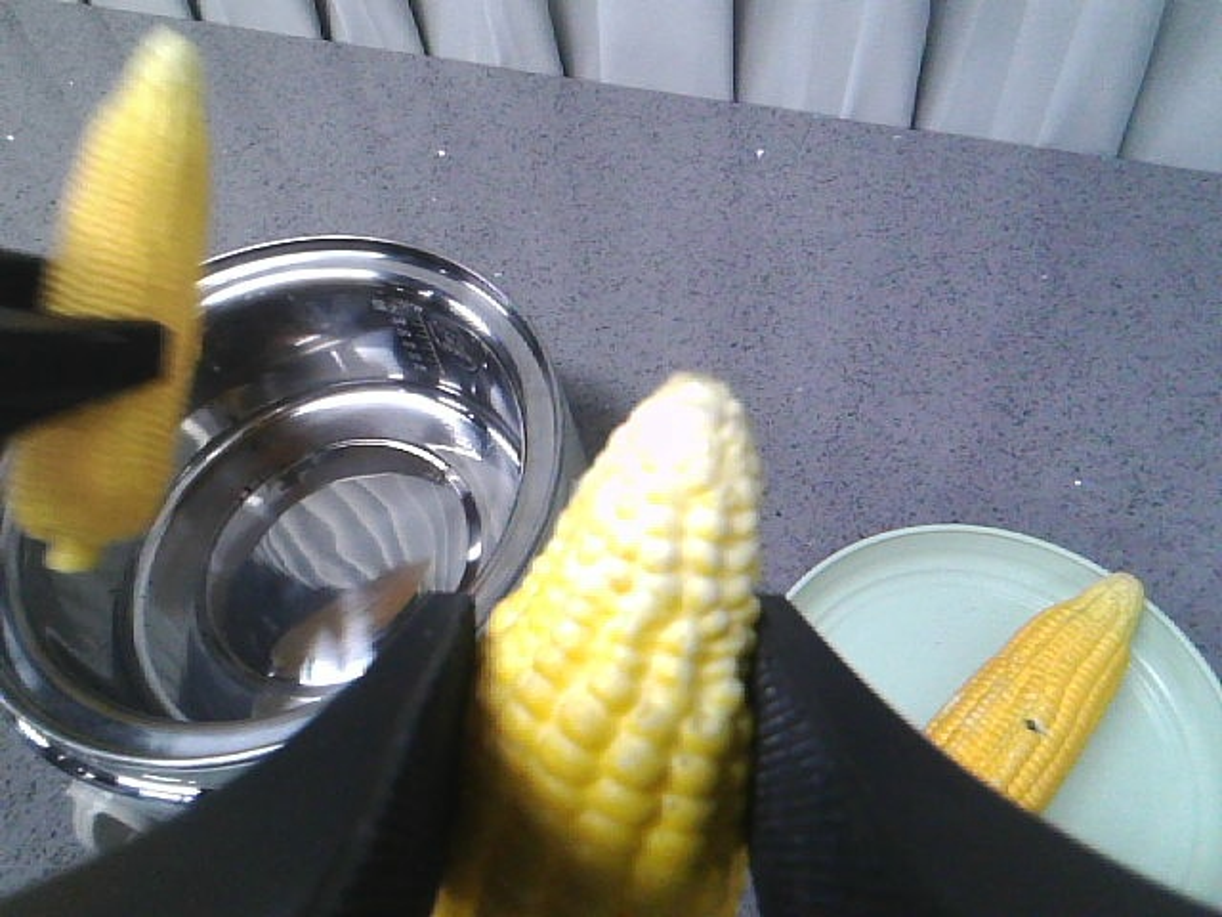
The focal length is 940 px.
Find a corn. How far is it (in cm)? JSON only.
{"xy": [604, 801], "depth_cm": 9.6}
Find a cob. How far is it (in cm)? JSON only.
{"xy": [1024, 715], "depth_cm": 36.6}
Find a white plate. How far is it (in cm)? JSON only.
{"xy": [913, 602], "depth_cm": 43.6}
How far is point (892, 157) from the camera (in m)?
0.62
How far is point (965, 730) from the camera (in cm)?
36.8
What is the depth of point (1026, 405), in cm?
50.0
